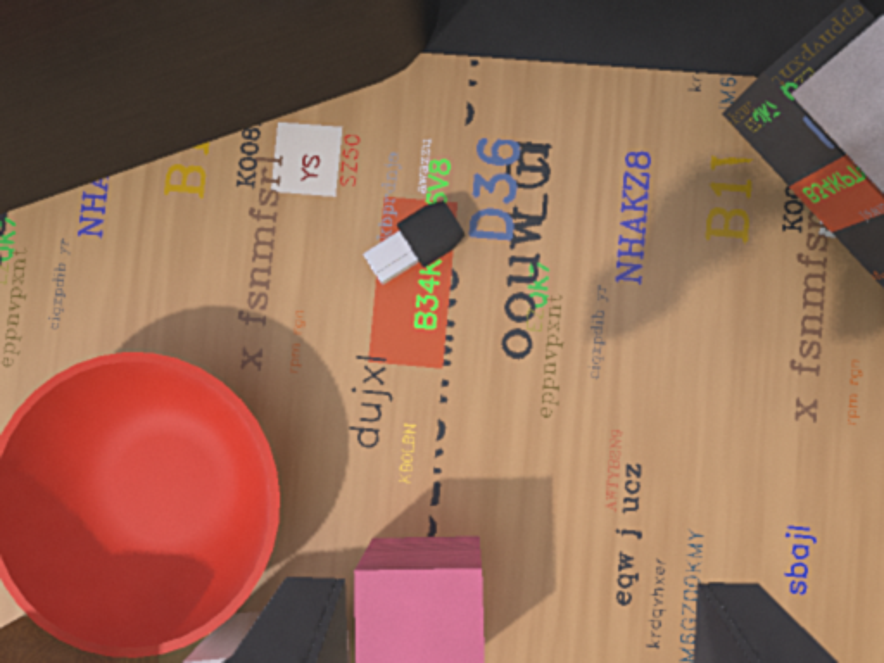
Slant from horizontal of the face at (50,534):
51°
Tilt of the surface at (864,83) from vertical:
23°
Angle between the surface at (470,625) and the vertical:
90°
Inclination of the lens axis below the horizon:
86°
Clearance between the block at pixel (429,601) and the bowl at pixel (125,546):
3 cm
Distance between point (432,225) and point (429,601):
12 cm
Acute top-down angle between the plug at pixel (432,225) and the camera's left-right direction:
32°
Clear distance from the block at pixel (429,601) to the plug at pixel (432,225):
9 cm
